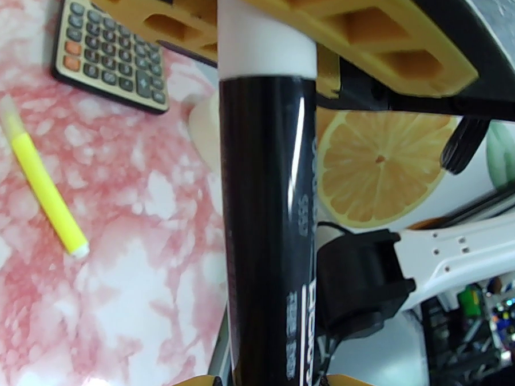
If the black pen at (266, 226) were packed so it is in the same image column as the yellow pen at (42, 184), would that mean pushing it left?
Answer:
yes
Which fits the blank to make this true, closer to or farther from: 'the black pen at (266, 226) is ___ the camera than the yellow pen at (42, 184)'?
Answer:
closer to
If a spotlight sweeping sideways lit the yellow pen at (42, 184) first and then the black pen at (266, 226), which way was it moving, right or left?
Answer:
right
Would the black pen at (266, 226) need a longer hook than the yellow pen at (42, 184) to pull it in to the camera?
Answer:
no
